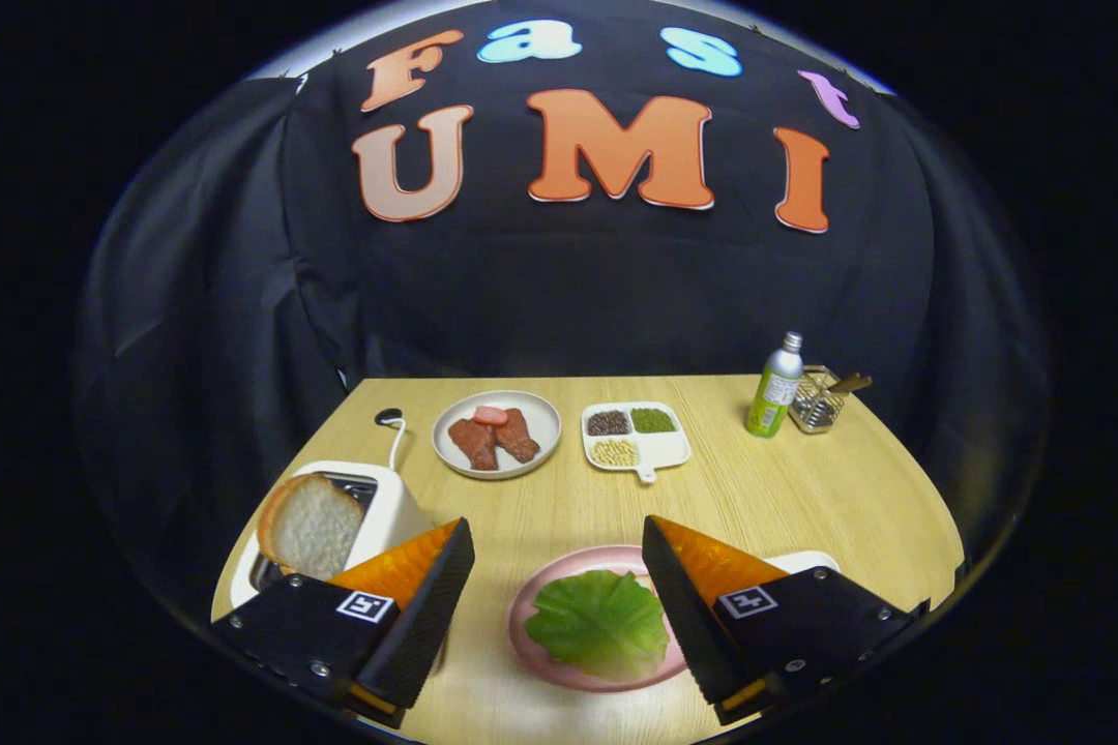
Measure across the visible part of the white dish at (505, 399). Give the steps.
Real size ≈ 19.9 cm
Edges: (433, 435), (559, 435)
Apparent size = 559 - 433 = 126 px
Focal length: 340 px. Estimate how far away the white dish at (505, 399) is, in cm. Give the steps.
Distance from the camera = focal length · real size / apparent size = 340 · 19.9 / 126 = 53.7 cm
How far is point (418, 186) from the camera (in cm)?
55.9
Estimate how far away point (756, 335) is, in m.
0.69
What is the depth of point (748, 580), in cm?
7.5
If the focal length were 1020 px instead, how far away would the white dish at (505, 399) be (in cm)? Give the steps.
Distance from the camera = focal length · real size / apparent size = 1020 · 19.9 / 126 = 161.1 cm
